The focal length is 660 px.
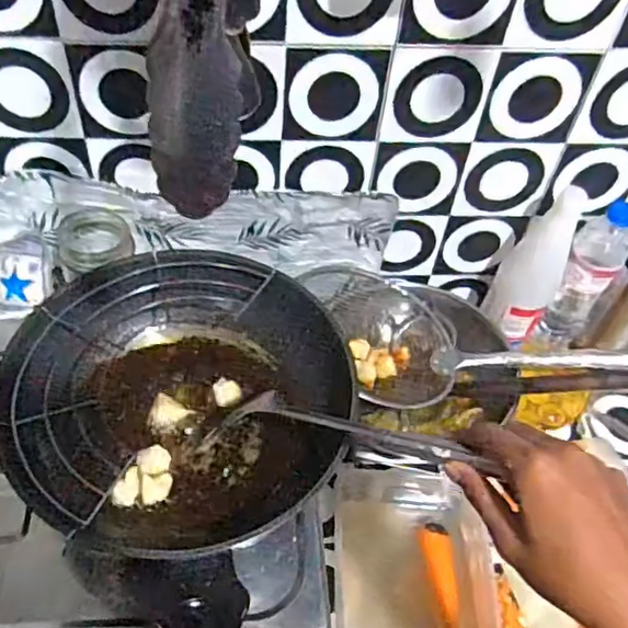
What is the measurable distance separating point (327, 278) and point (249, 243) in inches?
4.81

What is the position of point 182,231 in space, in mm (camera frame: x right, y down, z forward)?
(-158, -96, 780)

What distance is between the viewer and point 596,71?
66.7 centimetres

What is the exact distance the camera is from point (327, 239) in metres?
0.80

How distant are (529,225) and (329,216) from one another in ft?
0.81

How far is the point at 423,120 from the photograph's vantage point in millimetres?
688

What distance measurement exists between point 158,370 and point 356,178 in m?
0.30

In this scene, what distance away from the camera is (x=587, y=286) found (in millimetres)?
811

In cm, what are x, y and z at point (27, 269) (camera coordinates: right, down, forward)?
(-34.3, -5.3, 77.1)

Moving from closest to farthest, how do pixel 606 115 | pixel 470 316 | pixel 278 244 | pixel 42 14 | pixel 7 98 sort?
pixel 42 14 < pixel 7 98 < pixel 606 115 < pixel 278 244 < pixel 470 316

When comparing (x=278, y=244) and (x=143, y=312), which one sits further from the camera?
(x=278, y=244)

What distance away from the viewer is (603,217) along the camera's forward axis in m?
0.79

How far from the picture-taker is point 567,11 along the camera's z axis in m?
0.62

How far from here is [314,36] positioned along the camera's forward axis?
61.8cm

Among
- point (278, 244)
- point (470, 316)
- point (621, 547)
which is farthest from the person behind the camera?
point (470, 316)

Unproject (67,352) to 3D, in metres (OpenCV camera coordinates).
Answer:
(-0.231, 0.037, 0.599)

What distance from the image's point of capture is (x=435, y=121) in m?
0.69

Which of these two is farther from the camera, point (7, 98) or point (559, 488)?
point (7, 98)

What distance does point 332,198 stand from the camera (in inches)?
29.19

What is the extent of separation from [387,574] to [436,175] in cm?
43.6

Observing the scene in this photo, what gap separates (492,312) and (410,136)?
0.885 ft

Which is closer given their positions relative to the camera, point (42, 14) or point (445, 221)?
point (42, 14)

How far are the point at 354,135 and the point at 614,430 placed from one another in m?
0.50
